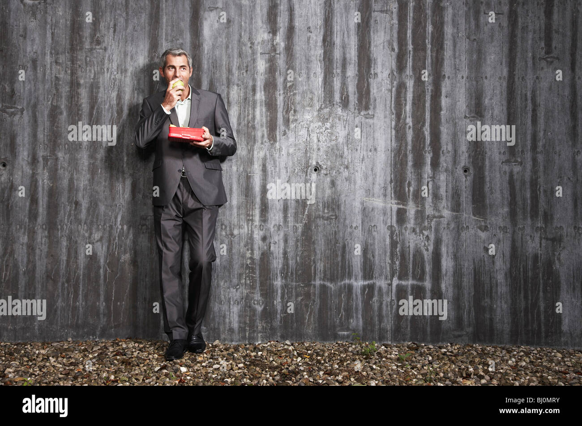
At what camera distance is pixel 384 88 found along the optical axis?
11.2 feet

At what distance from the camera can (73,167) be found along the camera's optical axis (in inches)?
135

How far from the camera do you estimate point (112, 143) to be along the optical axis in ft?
11.2

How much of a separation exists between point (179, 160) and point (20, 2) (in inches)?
82.9

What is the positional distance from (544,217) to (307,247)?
2.09m

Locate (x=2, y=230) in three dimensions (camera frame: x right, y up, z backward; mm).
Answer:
(-2531, -157, -3414)

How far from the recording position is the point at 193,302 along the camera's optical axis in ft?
10.1

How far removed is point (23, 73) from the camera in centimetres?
340

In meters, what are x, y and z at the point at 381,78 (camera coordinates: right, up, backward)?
(0.79, 1.18, -3.40)

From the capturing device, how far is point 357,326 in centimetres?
340

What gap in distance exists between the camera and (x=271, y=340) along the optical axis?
3.40m

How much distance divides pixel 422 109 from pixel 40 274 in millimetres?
3655

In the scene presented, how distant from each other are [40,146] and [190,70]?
1548 millimetres

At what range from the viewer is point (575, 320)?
3387 millimetres

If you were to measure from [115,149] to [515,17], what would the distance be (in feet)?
12.1

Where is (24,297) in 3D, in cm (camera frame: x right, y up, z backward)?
(-233, -74, -340)

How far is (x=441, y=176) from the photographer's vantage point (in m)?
3.40

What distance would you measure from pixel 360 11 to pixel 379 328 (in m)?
2.78
